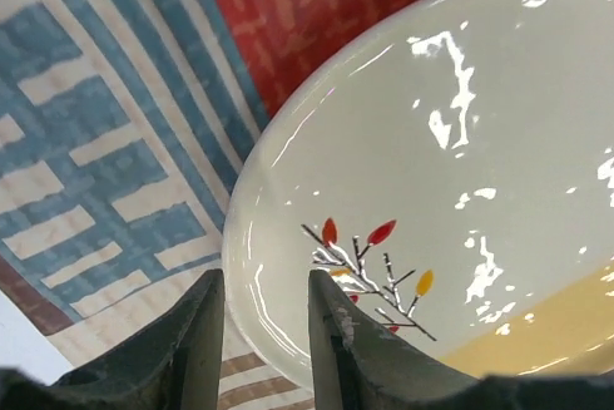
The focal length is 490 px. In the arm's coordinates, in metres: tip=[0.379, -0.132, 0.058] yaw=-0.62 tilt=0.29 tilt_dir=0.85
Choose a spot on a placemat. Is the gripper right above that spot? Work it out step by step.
Placemat: pixel (77, 78)
Going straight down, the gripper lands at: (268, 227)
Error right in the image ≈ -0.057 m
Error up in the image ≈ 0.055 m
Image right, in the arm's axes = (cos(yaw), sin(yaw)) = (cos(-0.62), sin(-0.62)) = (0.814, -0.581)
Image up, in the arm's axes = (-sin(yaw), cos(yaw)) = (0.581, 0.814)
Move = error right * image right + error up * image up = -0.057 * (0.814, -0.581) + 0.055 * (0.581, 0.814) = (-0.014, 0.078) m
Goal = tip + move = (0.379, -0.132) + (-0.014, 0.078) = (0.365, -0.054) m
Distance to move = sqrt((-0.014)^2 + 0.078^2) = 0.079 m
Lined up (within 0.02 m)? 0.079 >= 0.02, so no
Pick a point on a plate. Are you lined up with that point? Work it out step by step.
Plate: pixel (466, 166)
Going straight down, the gripper lands at: (268, 227)
Error right in the image ≈ 0.073 m
Error up in the image ≈ 0.018 m
Image right, in the arm's axes = (cos(yaw), sin(yaw)) = (cos(-0.62), sin(-0.62)) = (0.814, -0.581)
Image up, in the arm's axes = (-sin(yaw), cos(yaw)) = (0.581, 0.814)
Move = error right * image right + error up * image up = 0.073 * (0.814, -0.581) + 0.018 * (0.581, 0.814) = (0.070, -0.028) m
Goal = tip + move = (0.379, -0.132) + (0.070, -0.028) = (0.449, -0.160) m
Distance to move = sqrt(0.070^2 + (-0.028)^2) = 0.075 m
Lined up (within 0.02 m)? 0.075 >= 0.02, so no
